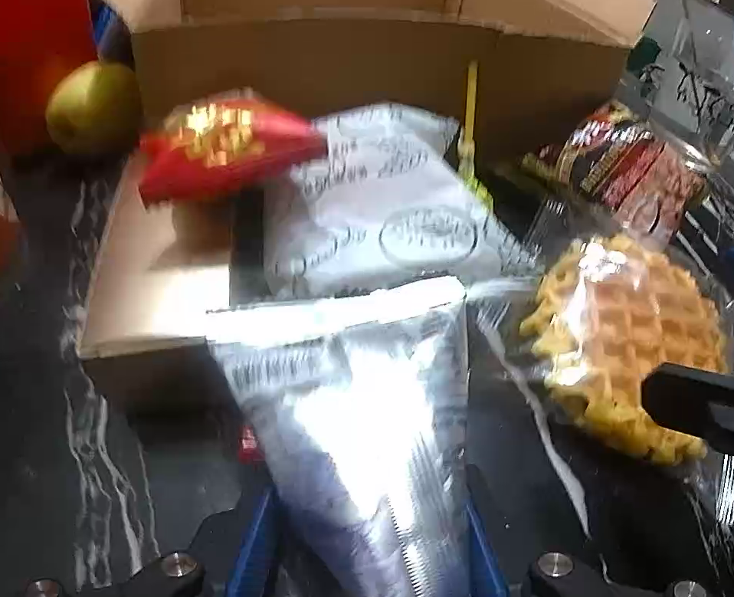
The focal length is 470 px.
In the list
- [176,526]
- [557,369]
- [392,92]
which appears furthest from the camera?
[392,92]

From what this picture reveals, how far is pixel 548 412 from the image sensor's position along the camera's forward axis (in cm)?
15.0

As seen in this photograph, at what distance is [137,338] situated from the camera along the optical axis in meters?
0.110

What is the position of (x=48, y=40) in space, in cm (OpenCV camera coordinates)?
(-17.4, -15.1, 18.9)

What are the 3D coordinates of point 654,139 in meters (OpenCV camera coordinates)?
(0.129, -0.076, 0.177)

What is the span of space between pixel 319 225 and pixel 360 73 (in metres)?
0.077

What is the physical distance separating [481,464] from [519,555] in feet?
0.206

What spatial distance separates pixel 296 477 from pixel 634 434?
10.8 cm

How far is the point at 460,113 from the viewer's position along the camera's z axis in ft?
0.645

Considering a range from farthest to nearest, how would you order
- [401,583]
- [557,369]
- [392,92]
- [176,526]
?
[392,92] > [557,369] > [176,526] > [401,583]

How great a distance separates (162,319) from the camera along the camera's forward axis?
0.114 metres

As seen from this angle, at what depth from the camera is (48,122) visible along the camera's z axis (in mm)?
194

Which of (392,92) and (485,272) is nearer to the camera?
(485,272)

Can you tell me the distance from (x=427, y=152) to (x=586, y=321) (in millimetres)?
76

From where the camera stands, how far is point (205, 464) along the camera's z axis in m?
0.128

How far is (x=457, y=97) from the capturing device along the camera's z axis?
189mm

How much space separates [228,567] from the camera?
71 millimetres

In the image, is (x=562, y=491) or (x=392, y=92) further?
(x=392, y=92)

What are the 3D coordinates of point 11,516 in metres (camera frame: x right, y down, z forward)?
(-0.113, 0.065, 0.106)

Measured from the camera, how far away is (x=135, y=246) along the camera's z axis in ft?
0.429

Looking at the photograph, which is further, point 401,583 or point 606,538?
point 606,538

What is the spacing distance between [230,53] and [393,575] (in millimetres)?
169

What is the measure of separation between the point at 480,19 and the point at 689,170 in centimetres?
22.1
